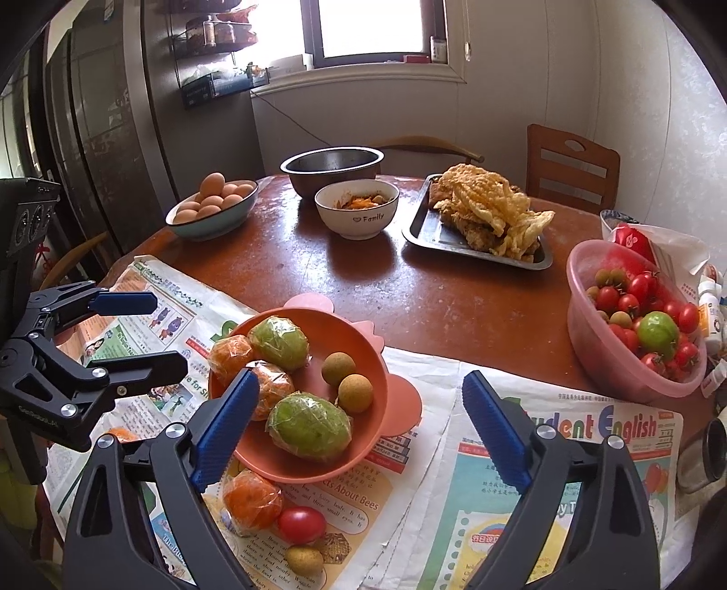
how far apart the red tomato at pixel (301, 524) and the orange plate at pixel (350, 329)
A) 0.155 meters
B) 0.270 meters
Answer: A
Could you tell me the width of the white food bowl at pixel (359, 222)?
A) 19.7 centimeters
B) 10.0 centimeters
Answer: B
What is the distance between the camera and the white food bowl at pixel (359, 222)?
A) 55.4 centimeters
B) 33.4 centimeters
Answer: B
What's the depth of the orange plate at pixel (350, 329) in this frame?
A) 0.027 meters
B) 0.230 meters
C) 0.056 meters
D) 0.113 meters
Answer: B
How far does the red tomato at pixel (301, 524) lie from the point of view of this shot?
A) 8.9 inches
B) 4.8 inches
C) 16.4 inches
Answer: B
